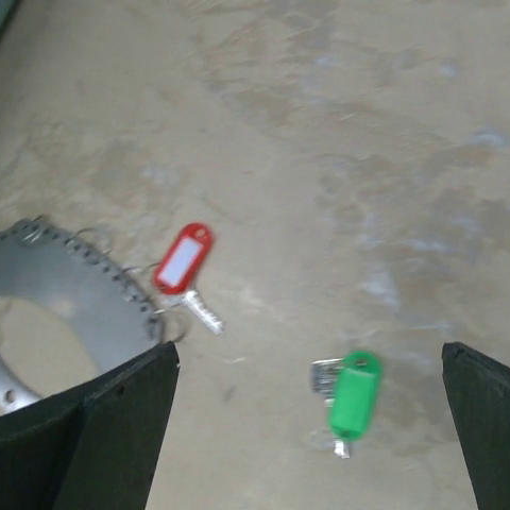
[request] Should a stitched panorama frame go on the right or left edge to reveal more space on the side of the gripper opposite the red-tagged key at (173, 273)?
[reply] Right.
[request] Would moving the red-tagged key at (173, 273) rightward in the camera view bring it horizontally closer to the green key at (361, 369)?
[reply] Yes.
